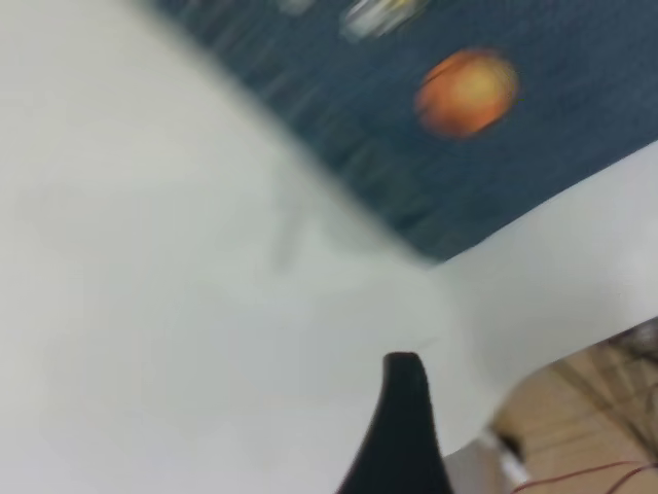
**Question:** From the camera's point of view, which is nearer: the surface at [94, 438] or the surface at [351, 166]?
**Answer:** The surface at [351, 166]

**Question:** does the surface at [353, 281] sit closer to the lens than the surface at [486, 37] does
Yes or no?
**Answer:** No

**Question:** Calculate the distance from the surface at [94, 438] to the surface at [353, 281]. A rough figure will do.
**Answer:** 16 cm

**Question:** Find the depth of the surface at [141, 294]. A rough figure will do.
**Answer:** 28 cm

**Question:** From the camera, how far is the surface at [342, 236]? A rough figure will do.
**Answer:** 25 cm

**Question:** Along the viewing direction, how far away is the surface at [185, 411]? A rough figure will do.
**Answer:** 30 cm

**Question:** What is the Euclidean distance between the surface at [351, 166] and the surface at [185, 411]? A rough figure will do.
**Answer:** 15 cm

